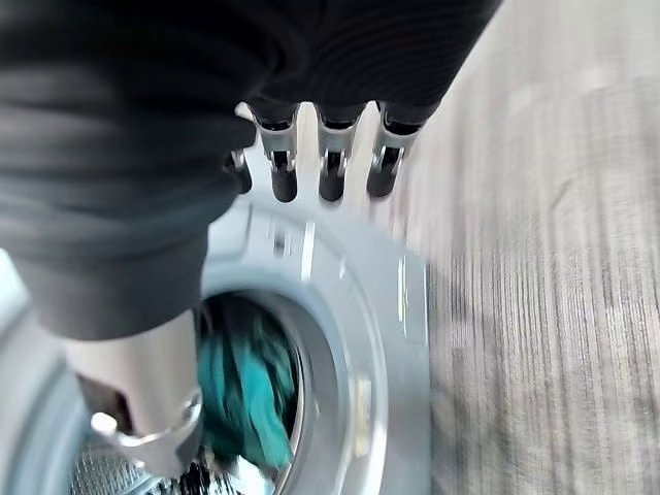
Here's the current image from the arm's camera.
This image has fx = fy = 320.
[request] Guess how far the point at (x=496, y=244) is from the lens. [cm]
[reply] Maybe 59.5 centimeters.
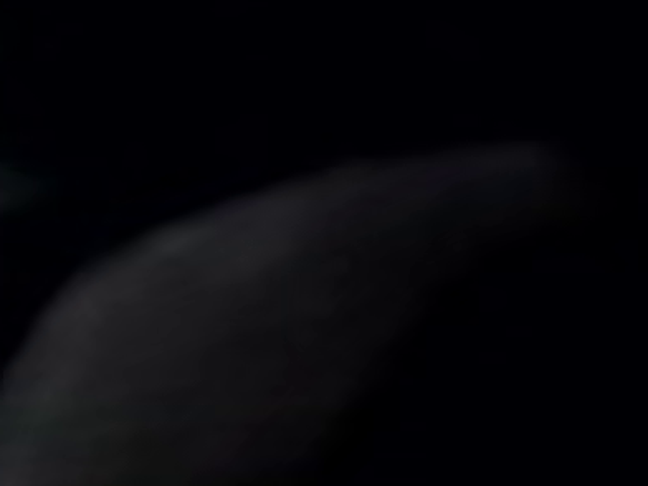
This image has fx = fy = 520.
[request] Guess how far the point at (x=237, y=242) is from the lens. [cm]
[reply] Maybe 4.7 centimeters.
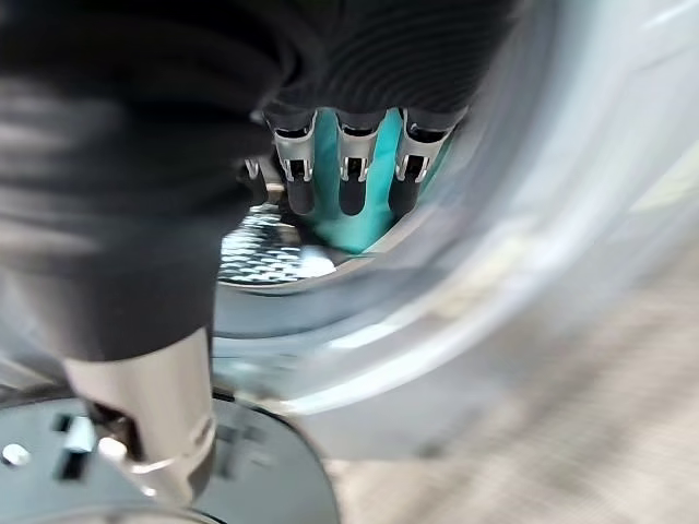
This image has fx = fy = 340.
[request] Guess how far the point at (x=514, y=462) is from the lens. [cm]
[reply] Maybe 42.4 centimeters.
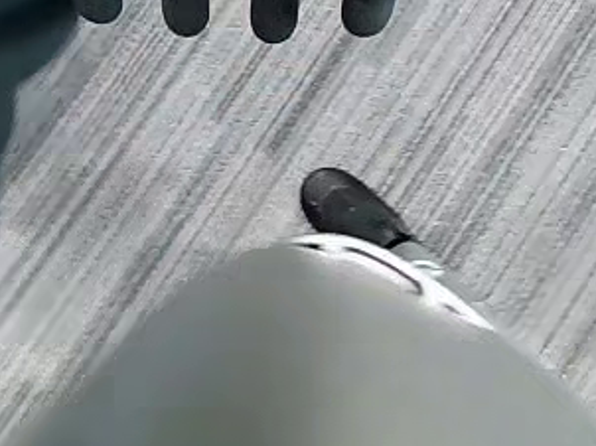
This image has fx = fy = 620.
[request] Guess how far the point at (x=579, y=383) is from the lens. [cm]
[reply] Maybe 59.6 centimeters.
